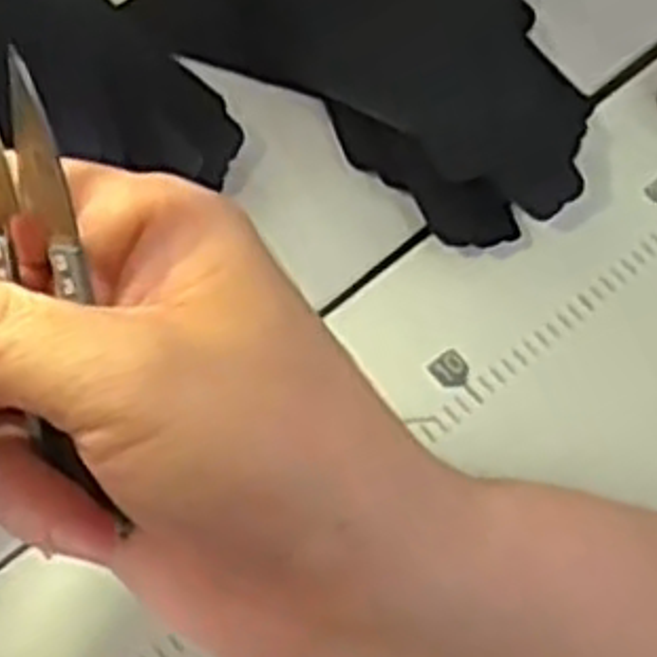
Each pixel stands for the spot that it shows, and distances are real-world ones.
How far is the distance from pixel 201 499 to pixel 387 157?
0.719 feet

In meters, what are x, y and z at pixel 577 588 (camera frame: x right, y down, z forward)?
(0.047, 0.049, 0.247)

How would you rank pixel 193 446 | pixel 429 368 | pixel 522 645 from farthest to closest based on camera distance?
pixel 429 368 > pixel 522 645 > pixel 193 446

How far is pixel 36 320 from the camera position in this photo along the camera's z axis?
0.212m

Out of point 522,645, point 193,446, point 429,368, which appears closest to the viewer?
point 193,446

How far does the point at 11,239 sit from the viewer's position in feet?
0.751

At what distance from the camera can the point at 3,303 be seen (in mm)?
213

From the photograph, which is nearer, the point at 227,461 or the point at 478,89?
the point at 227,461

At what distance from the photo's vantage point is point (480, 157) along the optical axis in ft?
1.342

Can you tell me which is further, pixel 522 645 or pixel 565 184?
pixel 565 184

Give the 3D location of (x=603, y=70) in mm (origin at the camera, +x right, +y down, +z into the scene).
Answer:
(96, -90, 446)

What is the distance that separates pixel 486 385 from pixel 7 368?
225 mm

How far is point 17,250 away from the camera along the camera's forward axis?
0.229 meters

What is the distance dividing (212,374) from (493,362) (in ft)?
0.695

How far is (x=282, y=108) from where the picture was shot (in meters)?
0.420

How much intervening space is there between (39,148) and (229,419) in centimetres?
5.7

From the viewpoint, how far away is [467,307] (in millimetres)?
417

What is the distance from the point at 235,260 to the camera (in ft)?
0.757

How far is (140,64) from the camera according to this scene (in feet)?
1.283

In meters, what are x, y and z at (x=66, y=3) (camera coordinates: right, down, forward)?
(-0.081, -0.101, 0.385)

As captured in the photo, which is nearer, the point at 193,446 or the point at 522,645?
the point at 193,446

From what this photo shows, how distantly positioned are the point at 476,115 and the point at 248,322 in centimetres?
21.4
